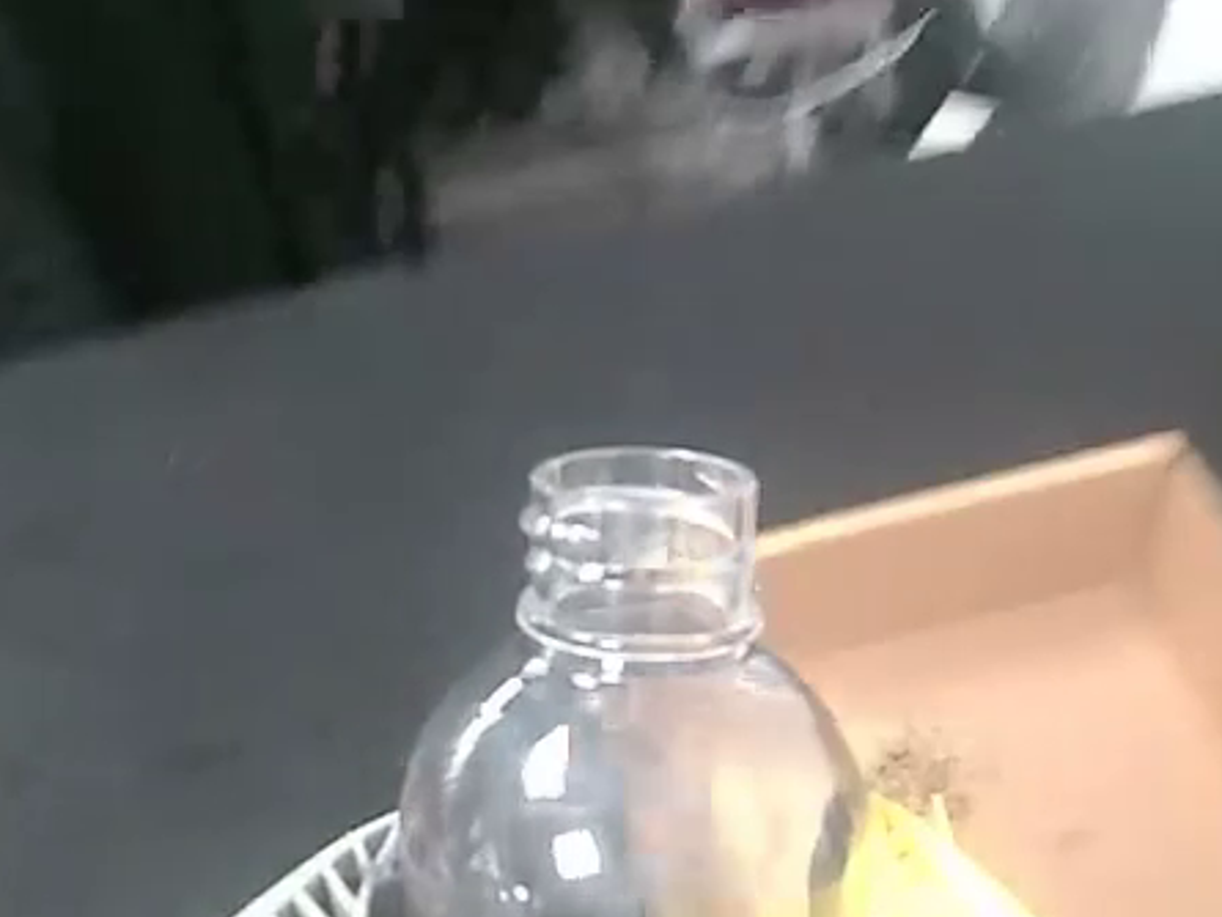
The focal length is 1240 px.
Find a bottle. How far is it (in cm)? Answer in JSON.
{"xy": [632, 805], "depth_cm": 9.9}
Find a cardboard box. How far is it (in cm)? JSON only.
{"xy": [1072, 635], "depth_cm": 34.7}
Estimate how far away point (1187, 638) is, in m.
0.336
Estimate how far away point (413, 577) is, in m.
0.379
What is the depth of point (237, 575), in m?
0.387
